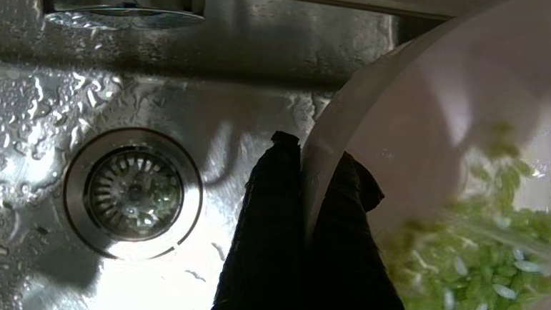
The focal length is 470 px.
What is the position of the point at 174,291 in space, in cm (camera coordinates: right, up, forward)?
(-9.3, -12.5, 41.7)

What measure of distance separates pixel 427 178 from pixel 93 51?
30.4 centimetres

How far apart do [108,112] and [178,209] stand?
0.339ft

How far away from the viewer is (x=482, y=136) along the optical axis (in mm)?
180

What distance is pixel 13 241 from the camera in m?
0.383

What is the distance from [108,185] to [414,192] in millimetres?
298

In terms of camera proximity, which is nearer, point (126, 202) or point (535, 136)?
point (535, 136)

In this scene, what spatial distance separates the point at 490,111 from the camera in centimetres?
17.5

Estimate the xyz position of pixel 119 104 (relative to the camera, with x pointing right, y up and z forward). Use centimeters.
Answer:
(-13.4, 4.3, 39.8)

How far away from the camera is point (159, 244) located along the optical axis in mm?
412

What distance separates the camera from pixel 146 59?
393 millimetres

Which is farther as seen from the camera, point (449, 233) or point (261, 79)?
point (261, 79)

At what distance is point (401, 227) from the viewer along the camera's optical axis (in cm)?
17.5

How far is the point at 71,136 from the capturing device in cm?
39.0

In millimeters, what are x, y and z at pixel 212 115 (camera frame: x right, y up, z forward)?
(-57, 35, 417)

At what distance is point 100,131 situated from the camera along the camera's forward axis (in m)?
0.396

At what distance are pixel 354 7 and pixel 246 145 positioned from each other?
0.692 feet

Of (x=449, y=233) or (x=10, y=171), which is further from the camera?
(x=10, y=171)

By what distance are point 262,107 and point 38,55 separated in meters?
0.192

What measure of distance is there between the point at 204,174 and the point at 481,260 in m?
0.283

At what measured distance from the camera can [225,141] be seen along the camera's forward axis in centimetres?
42.1
